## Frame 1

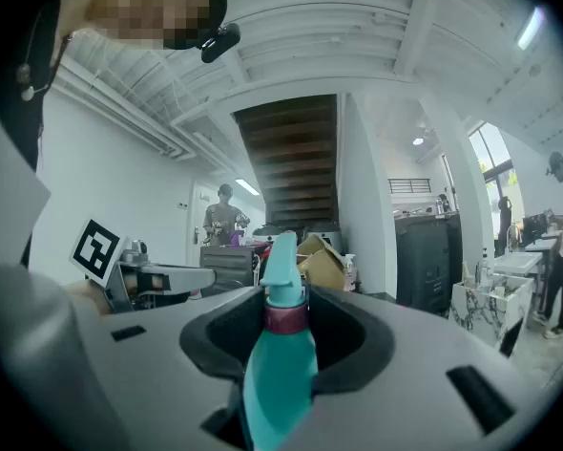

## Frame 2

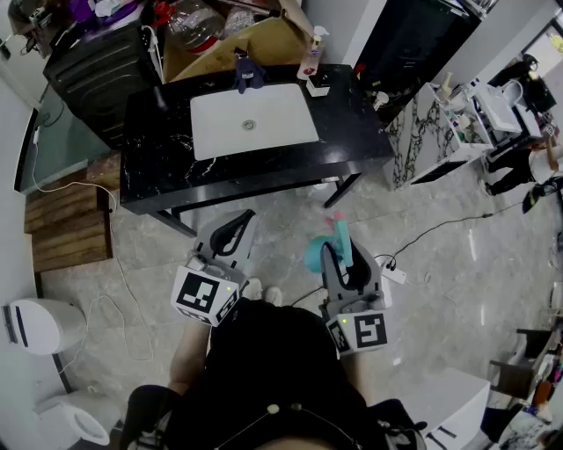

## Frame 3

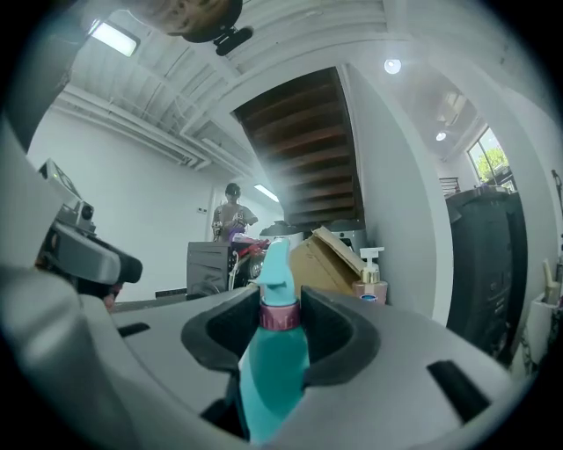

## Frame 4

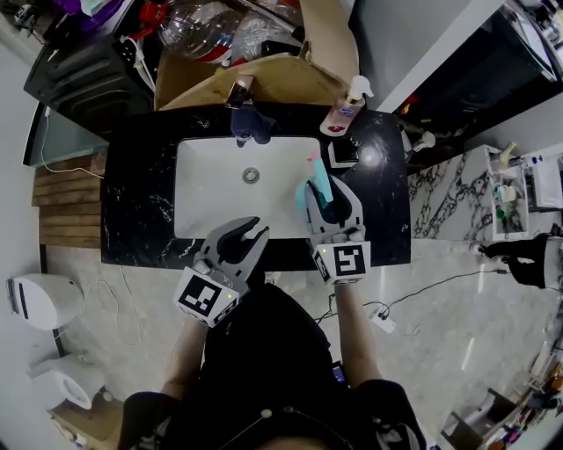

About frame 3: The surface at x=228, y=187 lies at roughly 5.2ft from the camera.
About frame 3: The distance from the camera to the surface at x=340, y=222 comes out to 4.2ft.
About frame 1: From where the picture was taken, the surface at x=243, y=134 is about 5.4ft away.
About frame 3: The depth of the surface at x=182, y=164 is 6.2ft.
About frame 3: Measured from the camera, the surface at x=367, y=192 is 5.3ft away.
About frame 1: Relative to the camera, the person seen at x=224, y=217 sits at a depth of 5.7ft.
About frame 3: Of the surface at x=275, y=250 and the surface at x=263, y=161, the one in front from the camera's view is the surface at x=275, y=250.
